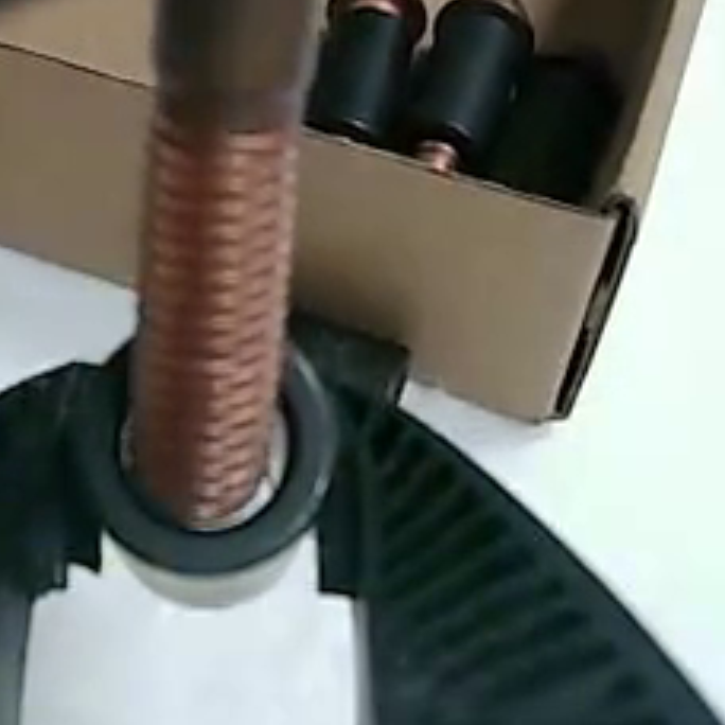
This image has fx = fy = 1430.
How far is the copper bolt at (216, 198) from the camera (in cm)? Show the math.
Physical span ≈ 1.1 cm
Endpoints: (149, 193), (295, 204)
Span in the image = √((295 − 149)² + (204 − 193)²) = 146 px
Distance from the camera = focal length × physical span ÷ span in the image = 1430 × 1.1 ÷ 146 = 10.8 cm
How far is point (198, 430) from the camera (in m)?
0.12
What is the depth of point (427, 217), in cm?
26.1
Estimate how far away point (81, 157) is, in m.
0.28
